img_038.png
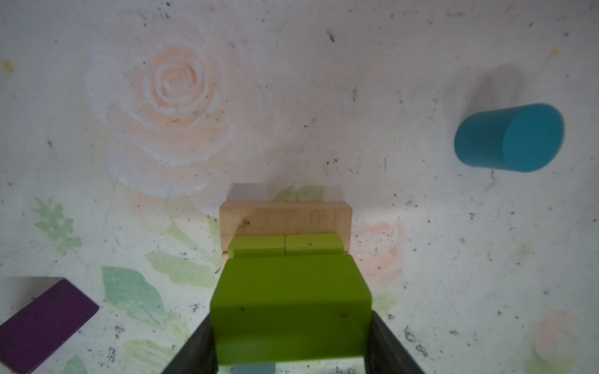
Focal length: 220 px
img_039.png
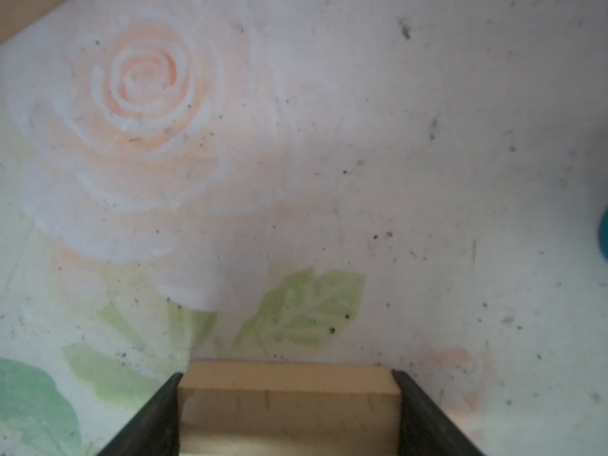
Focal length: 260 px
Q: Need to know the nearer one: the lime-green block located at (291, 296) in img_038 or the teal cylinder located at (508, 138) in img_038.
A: Pretty sure it's the lime-green block.
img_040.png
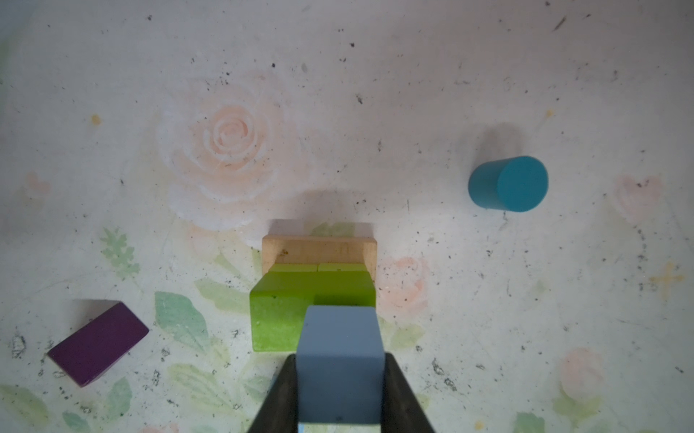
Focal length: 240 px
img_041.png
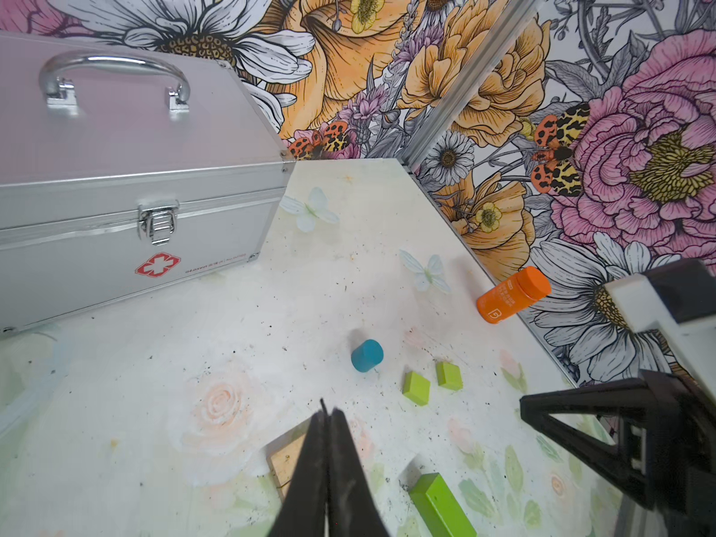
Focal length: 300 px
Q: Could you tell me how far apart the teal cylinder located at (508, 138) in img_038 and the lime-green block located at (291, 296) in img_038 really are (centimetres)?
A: Around 12.0 centimeters.
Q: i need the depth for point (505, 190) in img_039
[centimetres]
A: Somewhere near 9.3 centimeters.
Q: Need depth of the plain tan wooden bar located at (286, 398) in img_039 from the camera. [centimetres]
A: It's roughly 8.0 centimeters from the lens.
